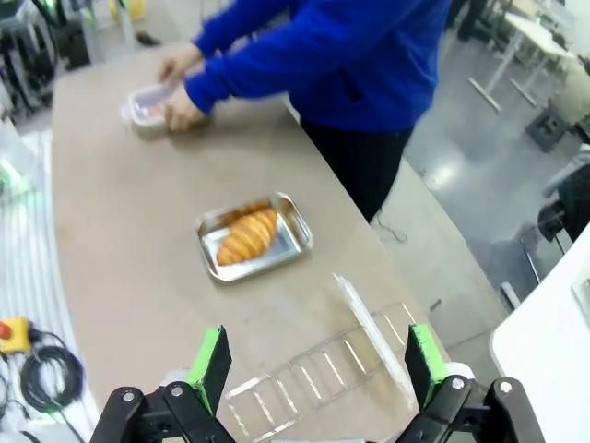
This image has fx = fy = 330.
If I'm looking through this camera, how far away is the spot at (566, 378) (metres)?
0.57 metres
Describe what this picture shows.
A gripper's two fingers point toward a brown work surface with a croissant in a metal tray and a wire rack, while a person in a blue top handles a small container.
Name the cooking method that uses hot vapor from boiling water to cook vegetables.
Steaming
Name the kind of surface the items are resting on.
A brown tabletop
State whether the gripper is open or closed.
Open
